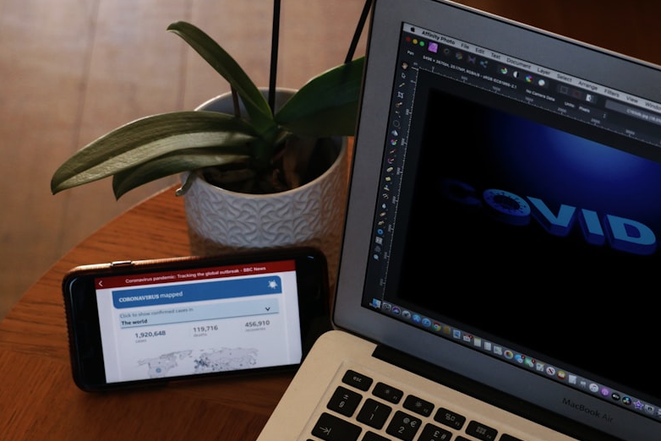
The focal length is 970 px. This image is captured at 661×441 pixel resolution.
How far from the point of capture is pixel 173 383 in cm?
89

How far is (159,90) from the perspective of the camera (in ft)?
6.65

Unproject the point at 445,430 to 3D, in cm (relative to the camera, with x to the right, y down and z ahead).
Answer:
(9, 17, 76)

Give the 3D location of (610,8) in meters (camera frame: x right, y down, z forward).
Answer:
(0.63, -0.48, 2.18)

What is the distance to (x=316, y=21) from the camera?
2136 millimetres

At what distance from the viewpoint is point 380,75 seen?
0.73 meters

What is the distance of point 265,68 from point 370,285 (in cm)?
131

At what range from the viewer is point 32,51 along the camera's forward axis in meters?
2.10

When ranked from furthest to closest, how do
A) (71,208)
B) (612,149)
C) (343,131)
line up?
(71,208) > (343,131) > (612,149)

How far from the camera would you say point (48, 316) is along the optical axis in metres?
0.95

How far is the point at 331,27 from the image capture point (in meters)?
2.13

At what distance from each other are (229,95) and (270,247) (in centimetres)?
15

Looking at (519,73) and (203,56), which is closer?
(519,73)

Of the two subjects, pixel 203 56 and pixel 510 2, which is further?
pixel 510 2

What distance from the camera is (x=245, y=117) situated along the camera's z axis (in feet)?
3.02

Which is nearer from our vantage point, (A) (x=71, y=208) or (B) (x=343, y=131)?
(B) (x=343, y=131)

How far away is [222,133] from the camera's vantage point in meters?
0.86

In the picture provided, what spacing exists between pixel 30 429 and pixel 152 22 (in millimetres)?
1426

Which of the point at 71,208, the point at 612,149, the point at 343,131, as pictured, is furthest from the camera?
the point at 71,208

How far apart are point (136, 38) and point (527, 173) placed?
1556 millimetres

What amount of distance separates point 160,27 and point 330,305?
137 centimetres

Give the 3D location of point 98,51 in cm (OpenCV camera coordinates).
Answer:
(-49, -36, 210)

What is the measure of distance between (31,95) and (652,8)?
137 centimetres
